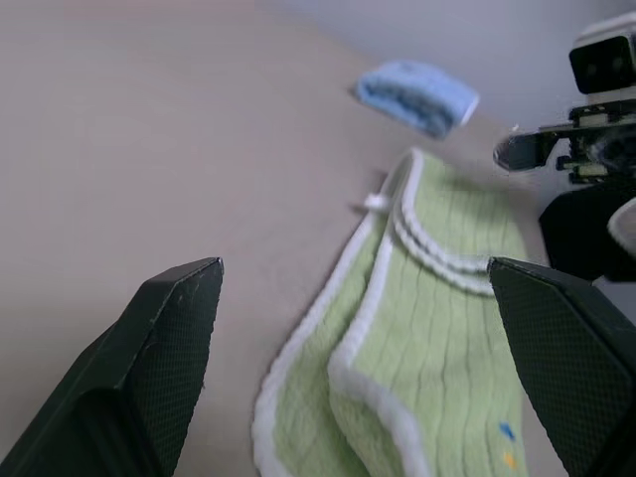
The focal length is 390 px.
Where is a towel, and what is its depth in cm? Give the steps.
Position in the image: (413, 91)
Opposite edges: (372, 71), (468, 118)
Size in pixels = √((468 - 372)² + (118 - 71)²) = 107 px
Physical size ≈ 14.6 cm
Distance = focal length · physical size / size in pixels = 390 · 14.6 / 107 = 53.2 cm
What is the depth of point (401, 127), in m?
0.54
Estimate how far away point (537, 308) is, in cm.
8.0
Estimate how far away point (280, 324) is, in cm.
20.3
